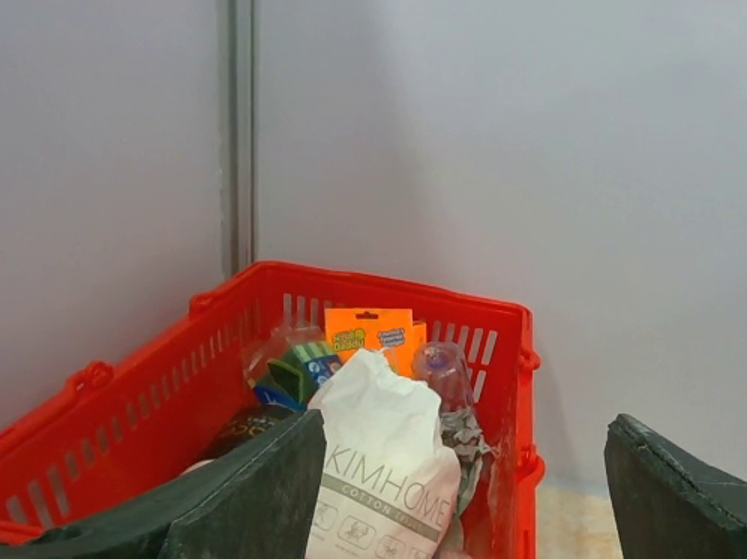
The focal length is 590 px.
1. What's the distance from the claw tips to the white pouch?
26.5 centimetres
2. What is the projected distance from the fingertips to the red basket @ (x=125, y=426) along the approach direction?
15.4 centimetres
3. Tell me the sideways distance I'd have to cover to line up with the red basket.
Left by 25.1 centimetres
